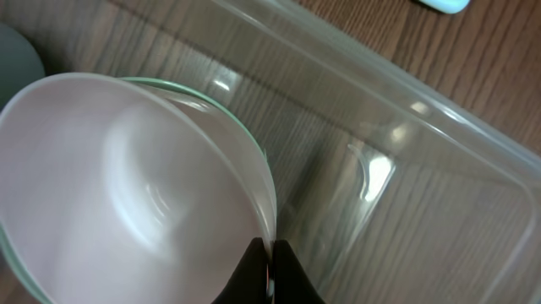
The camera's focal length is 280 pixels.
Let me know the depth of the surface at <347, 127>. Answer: 0.175 m
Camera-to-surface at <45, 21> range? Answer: 0.150 m
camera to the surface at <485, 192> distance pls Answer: 0.191 m
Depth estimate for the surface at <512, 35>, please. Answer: 0.173 m
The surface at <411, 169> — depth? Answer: 0.183 m
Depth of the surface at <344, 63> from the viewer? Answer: 0.168 m
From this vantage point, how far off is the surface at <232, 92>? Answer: 0.165 m
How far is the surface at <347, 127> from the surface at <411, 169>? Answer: 0.054 m
